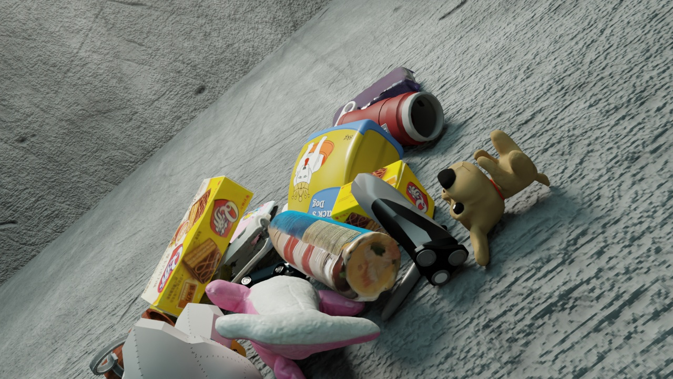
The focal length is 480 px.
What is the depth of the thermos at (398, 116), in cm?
82.8
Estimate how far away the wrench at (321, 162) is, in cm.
90.0
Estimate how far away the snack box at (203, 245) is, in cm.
80.1
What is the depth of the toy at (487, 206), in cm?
52.5
